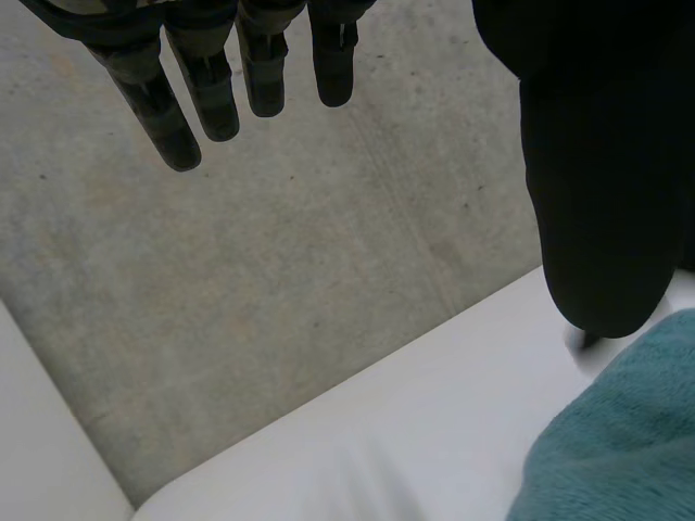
depth of the spot at pixel <414, 61> (cm): 67.5
depth of the spot at pixel <239, 147> (cm): 63.0
Distance (the spot at pixel <396, 76>, the spot at pixel <278, 200>) (cm): 27.2
